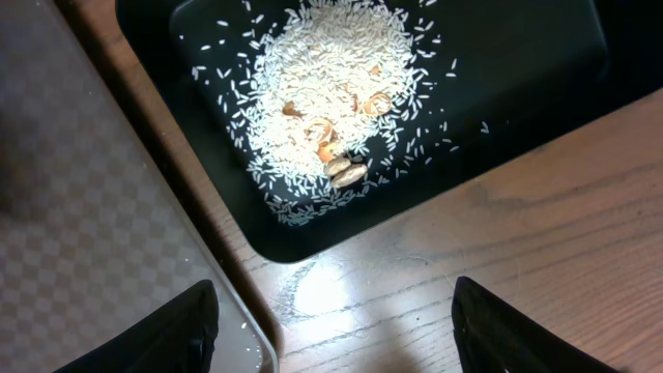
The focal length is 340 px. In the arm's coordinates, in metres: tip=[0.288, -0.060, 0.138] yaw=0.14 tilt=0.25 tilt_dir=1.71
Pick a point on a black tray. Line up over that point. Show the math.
Black tray: pixel (542, 81)
Going straight down, the gripper lands at: (329, 196)
Gap right in the picture ≈ 0.141 m
Gap up in the picture ≈ 0.080 m
Picture right, in the arm's axes = (cos(yaw), sin(yaw)) = (cos(0.14), sin(0.14)) = (0.990, 0.140)
Picture up, in the arm's axes = (-sin(yaw), cos(yaw)) = (-0.140, 0.990)
Move = gap right × picture right + gap up × picture up = 0.141 × (0.990, 0.140) + 0.080 × (-0.140, 0.990) = (0.128, 0.099) m
New position = tip + move = (0.288, -0.060) + (0.128, 0.099) = (0.416, 0.039) m
Length of the move = √(0.128² + 0.099²) = 0.162 m
Lined up before the move (within 0.02 m)? 0.162 ≥ 0.02, so no
